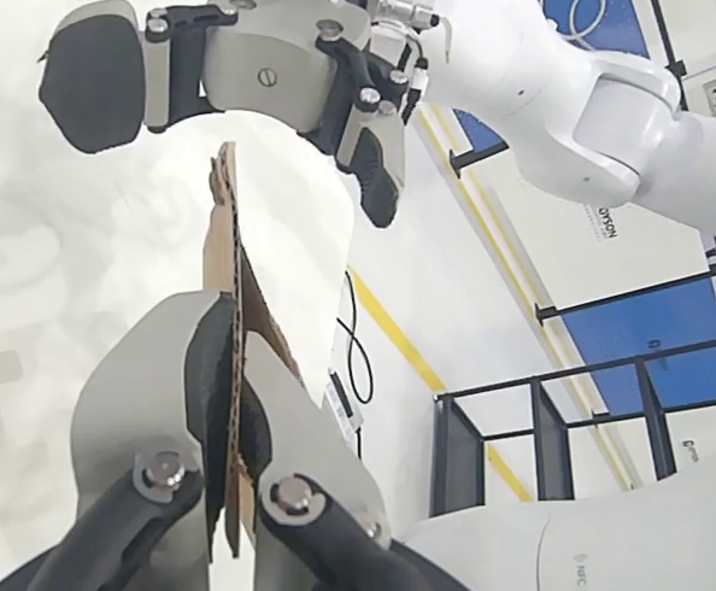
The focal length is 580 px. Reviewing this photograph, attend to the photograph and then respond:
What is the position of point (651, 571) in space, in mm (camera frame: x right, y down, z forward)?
(225, 212, 472)

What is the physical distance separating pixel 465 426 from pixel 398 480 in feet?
1.839

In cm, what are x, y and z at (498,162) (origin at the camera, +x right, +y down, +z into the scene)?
(79.7, -76.7, 363.9)

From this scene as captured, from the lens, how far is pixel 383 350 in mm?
2186

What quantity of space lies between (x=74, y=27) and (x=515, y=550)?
0.555 m

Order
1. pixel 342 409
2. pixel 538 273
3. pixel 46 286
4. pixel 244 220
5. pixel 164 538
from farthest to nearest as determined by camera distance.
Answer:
pixel 538 273 > pixel 342 409 > pixel 244 220 > pixel 46 286 > pixel 164 538

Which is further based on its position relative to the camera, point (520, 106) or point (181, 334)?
point (520, 106)

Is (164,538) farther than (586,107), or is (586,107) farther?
(586,107)

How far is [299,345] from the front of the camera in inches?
23.66

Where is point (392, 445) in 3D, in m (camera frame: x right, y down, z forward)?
(0.118, 0.516, 2.016)

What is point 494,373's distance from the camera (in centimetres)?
315.4

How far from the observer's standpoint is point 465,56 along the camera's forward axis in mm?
378

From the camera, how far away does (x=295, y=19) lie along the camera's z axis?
249 mm

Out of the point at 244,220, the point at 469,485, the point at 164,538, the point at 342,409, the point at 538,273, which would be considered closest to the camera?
the point at 164,538

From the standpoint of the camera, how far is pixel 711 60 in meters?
4.934

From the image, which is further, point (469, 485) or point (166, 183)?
point (469, 485)

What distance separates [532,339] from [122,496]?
4082mm

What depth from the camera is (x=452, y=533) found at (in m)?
0.640

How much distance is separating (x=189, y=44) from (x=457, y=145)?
345.0 cm

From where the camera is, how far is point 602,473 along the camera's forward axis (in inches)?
159.55

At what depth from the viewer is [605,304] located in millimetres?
3998

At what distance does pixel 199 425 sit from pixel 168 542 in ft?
0.071

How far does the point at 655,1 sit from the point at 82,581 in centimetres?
357.7
